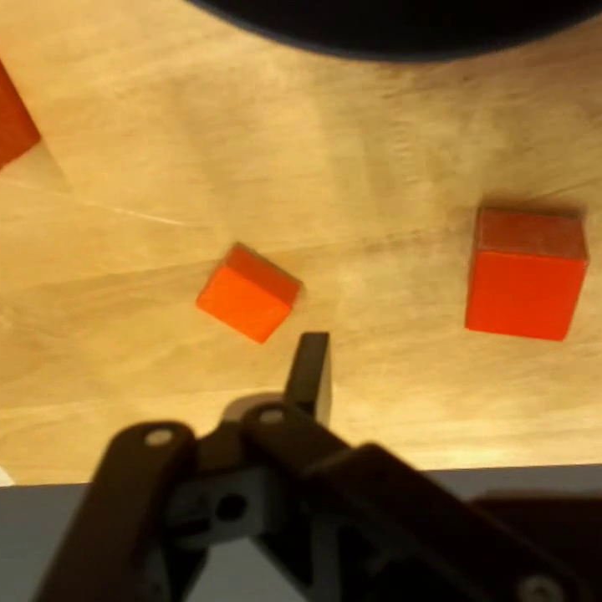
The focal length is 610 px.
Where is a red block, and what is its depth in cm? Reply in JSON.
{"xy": [532, 257], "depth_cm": 20.3}
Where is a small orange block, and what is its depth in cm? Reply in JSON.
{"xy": [249, 293], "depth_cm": 24.5}
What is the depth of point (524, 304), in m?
0.21
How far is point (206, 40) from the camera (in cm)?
20.0
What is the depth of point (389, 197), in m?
0.23
